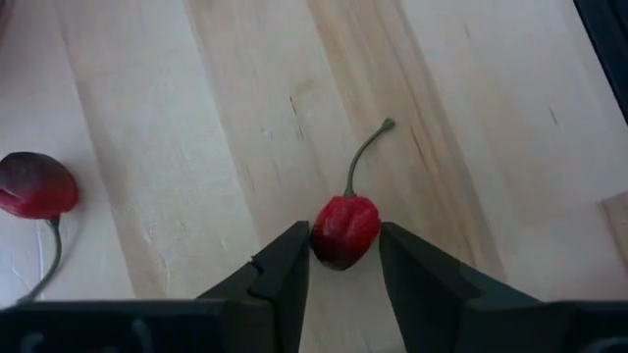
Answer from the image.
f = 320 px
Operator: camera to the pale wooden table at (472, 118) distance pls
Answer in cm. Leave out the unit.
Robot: 11.6
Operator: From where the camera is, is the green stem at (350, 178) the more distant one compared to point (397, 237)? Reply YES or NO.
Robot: YES
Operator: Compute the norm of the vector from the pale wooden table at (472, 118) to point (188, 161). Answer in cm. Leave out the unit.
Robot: 10.4
